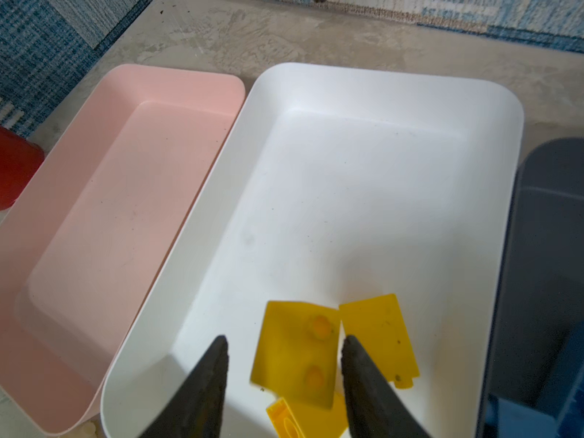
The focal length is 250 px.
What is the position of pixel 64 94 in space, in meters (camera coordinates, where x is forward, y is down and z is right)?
(0.392, -0.191, -0.375)

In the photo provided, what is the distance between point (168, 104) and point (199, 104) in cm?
5.1

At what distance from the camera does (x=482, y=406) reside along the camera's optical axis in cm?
10.7

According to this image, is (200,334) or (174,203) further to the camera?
(174,203)

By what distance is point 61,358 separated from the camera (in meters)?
0.202

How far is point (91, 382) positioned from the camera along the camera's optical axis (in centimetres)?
18.9

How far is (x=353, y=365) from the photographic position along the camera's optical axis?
82 millimetres

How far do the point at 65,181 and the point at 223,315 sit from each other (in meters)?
0.223

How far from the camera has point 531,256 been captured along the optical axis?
0.156 m

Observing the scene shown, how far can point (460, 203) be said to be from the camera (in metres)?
0.176

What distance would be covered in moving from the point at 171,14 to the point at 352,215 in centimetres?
39.4

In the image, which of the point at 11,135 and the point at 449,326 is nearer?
the point at 449,326

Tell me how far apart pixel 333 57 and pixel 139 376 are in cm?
30.8

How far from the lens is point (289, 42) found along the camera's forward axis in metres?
0.277

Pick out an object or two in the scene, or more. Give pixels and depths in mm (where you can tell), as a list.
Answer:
- white tray (356, 95): 202 mm
- blurred yellow lego (295, 352)

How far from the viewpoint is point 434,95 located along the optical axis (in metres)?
0.177

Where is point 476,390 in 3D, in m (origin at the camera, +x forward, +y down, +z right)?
(0.110, 0.070, 0.080)

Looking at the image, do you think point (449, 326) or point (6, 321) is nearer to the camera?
point (449, 326)
